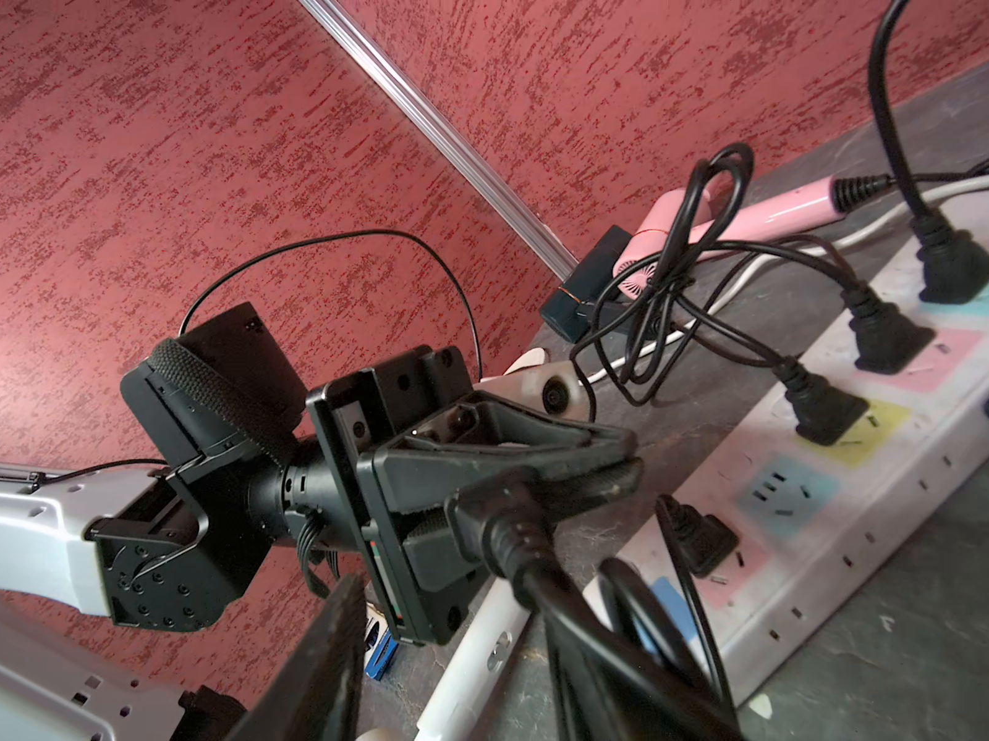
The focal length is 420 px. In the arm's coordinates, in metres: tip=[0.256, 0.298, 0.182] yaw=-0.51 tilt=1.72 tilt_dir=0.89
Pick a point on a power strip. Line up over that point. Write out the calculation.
Power strip: pixel (922, 462)
Where the gripper would land: below the picture
Gap right in the picture ≈ 0.123 m
Gap up in the picture ≈ 0.078 m
Picture right, in the arm's axes = (cos(yaw), sin(yaw)) = (cos(-0.51), sin(-0.51)) = (0.873, -0.488)
Picture up, in the arm's axes = (-sin(yaw), cos(yaw)) = (0.488, 0.873)
Move = gap right × picture right + gap up × picture up = 0.123 × (0.873, -0.488) + 0.078 × (0.488, 0.873) = (0.145, 0.008) m
Target = tip + move = (0.256, 0.298) + (0.145, 0.008) = (0.401, 0.306) m
Length of the move = √(0.145² + 0.008²) = 0.145 m
Lined up to begin with (within 0.02 m)? 0.145 ≥ 0.02, so no
